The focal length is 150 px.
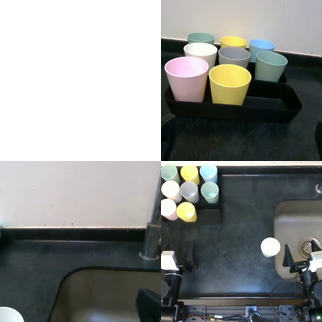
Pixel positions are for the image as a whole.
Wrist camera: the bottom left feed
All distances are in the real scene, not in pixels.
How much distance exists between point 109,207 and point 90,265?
209 mm

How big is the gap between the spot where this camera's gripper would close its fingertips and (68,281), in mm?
255

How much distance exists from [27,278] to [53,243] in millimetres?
186

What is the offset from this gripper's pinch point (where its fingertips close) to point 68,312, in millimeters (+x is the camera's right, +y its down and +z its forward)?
(-13, 101, 173)

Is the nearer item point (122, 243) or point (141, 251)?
point (141, 251)

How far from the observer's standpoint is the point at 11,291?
306 mm

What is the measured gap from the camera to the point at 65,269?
374 millimetres

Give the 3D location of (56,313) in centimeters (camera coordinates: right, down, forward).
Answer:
(-4.4, 13.3, 26.5)

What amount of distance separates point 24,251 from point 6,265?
0.266 ft

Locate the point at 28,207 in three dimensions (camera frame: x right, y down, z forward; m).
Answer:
(-0.185, -0.122, 0.508)

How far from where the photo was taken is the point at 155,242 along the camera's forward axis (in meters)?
0.38

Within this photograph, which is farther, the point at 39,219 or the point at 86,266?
the point at 39,219

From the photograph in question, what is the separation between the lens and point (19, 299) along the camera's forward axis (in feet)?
0.94

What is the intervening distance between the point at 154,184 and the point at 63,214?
0.29 metres

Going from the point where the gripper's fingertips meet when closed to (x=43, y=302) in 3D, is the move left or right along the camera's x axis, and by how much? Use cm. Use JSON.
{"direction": "left", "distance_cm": 6.2}

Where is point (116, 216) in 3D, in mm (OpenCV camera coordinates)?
(117, -82, 495)

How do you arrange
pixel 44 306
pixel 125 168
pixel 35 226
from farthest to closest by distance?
1. pixel 35 226
2. pixel 125 168
3. pixel 44 306

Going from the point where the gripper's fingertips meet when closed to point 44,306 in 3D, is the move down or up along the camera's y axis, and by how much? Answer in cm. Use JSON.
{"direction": "down", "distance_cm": 9.2}

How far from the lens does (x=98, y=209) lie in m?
0.49

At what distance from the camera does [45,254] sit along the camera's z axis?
0.44 m

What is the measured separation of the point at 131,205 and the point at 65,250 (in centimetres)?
25.0

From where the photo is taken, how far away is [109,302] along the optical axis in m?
0.29

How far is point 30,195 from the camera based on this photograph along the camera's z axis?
49.2 cm

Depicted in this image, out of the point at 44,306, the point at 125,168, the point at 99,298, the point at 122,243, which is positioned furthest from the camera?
the point at 122,243

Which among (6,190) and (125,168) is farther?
(6,190)

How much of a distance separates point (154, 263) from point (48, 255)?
0.28 metres

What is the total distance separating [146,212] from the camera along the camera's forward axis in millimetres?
481
